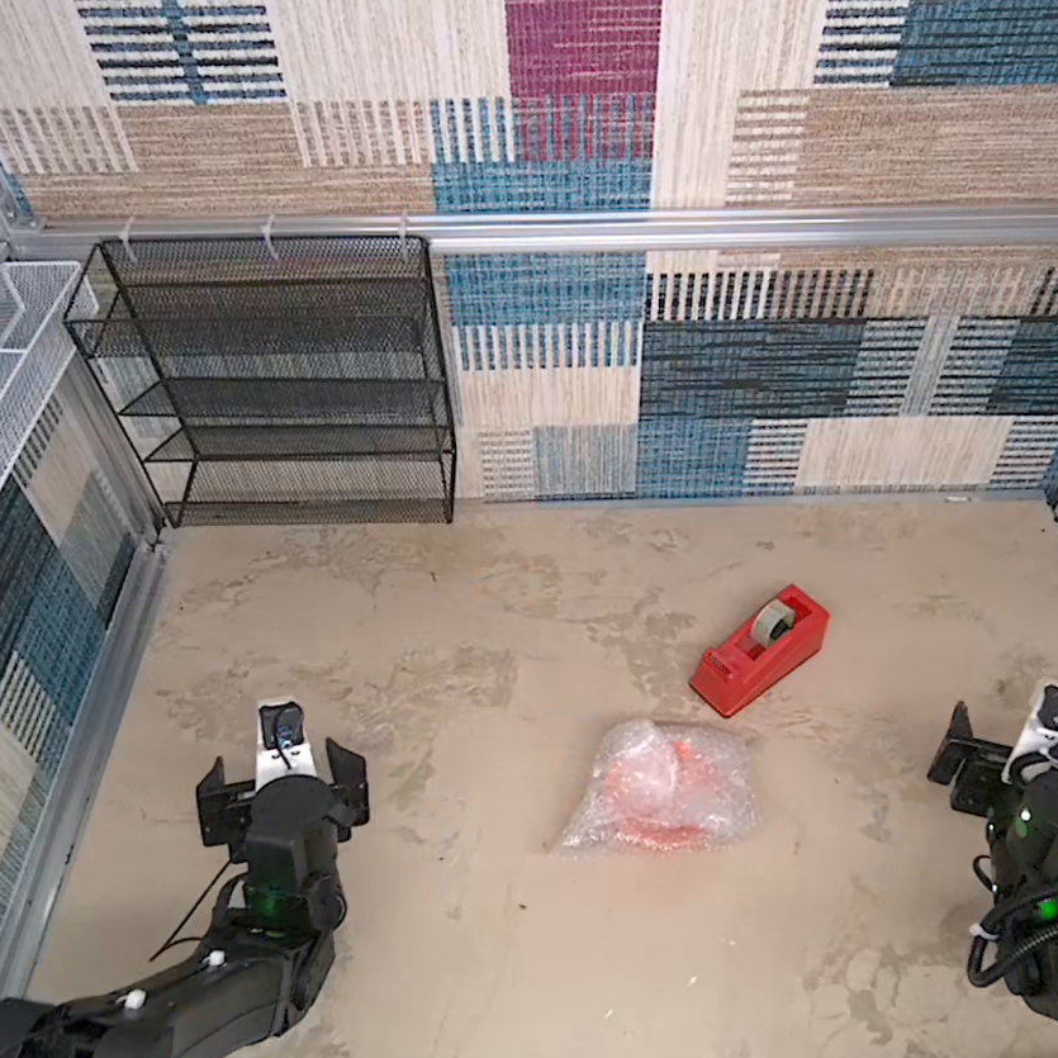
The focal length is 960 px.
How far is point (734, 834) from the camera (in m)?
0.879
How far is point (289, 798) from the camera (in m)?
0.702
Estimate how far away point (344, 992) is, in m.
0.858
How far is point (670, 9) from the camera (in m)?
0.815
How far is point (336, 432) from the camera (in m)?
1.175
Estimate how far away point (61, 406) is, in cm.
107.5
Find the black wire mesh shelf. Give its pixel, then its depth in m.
(269, 382), 1.118 m
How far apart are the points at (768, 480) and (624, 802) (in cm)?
54.0
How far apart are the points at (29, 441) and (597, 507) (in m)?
0.657
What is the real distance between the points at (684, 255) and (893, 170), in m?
0.216
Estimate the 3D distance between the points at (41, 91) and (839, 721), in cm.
97.7
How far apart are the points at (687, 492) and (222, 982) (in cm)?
86.6
